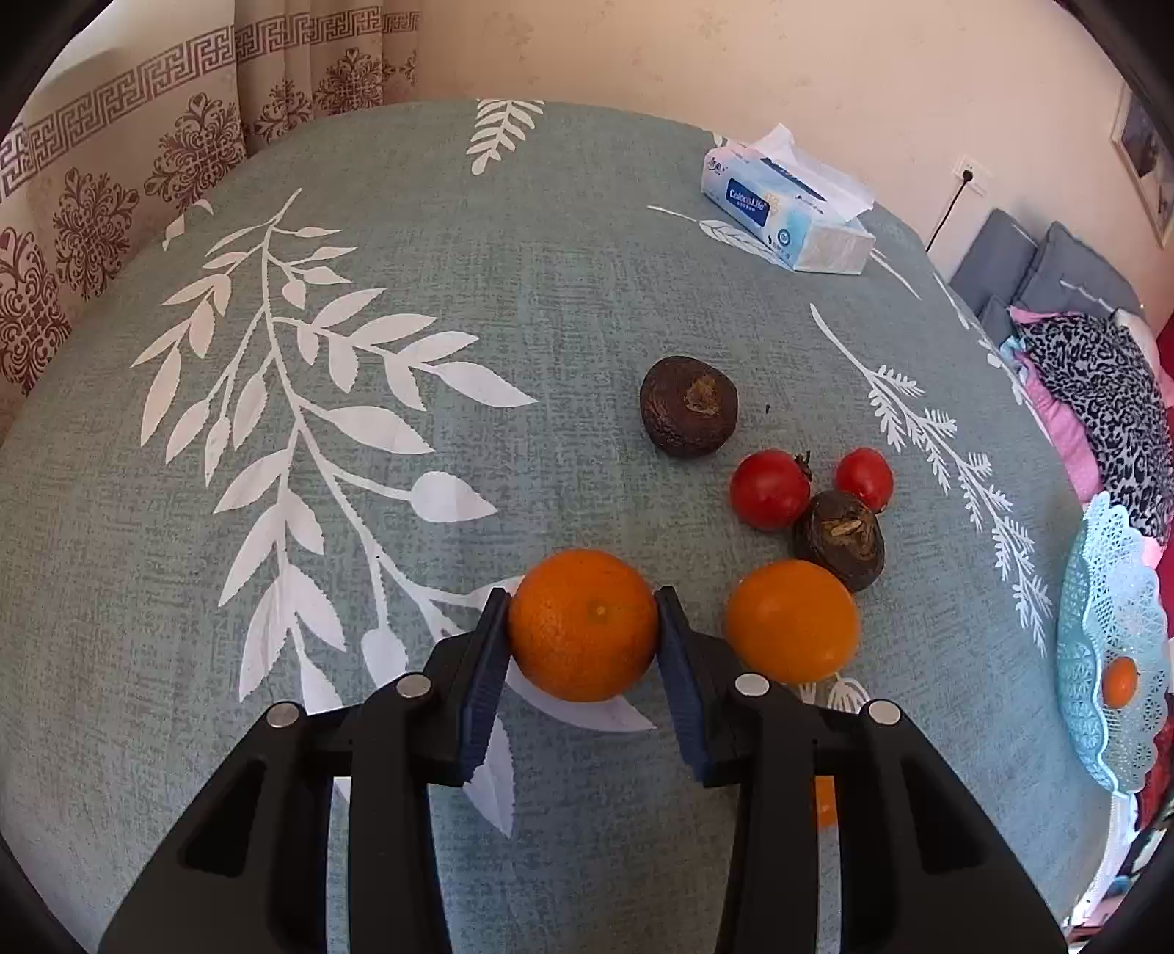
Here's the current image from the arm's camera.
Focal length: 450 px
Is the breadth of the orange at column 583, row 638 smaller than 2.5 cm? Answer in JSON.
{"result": false}
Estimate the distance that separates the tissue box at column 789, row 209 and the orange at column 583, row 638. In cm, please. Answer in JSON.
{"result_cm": 29.4}
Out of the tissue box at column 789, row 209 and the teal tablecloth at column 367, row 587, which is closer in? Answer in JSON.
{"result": "teal tablecloth"}
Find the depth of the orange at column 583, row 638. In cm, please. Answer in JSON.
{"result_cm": 9.9}
